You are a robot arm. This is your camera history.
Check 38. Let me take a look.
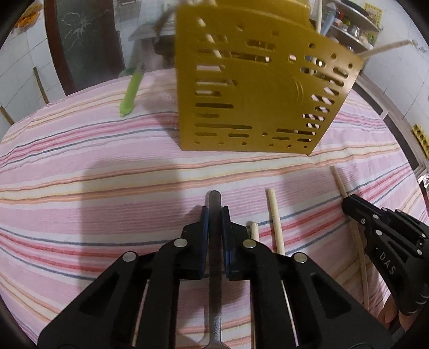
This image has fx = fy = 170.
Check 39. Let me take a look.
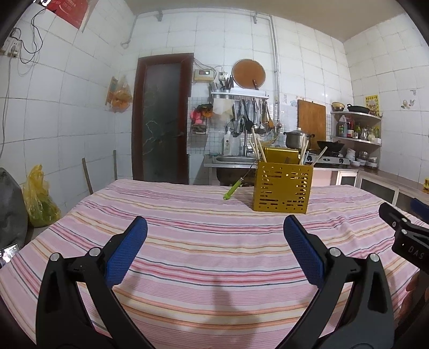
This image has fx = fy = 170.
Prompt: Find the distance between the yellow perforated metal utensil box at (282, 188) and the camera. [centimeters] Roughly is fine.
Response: 40

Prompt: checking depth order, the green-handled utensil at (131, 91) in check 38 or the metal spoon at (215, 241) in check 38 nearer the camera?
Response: metal spoon

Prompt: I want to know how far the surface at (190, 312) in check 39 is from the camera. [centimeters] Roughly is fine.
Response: 13

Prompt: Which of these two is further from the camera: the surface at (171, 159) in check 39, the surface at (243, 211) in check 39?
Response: surface at (171, 159) in check 39

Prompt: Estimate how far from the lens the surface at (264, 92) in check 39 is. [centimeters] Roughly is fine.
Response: 157

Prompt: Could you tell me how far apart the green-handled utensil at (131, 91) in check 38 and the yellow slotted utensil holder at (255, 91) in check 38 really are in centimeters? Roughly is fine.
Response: 13

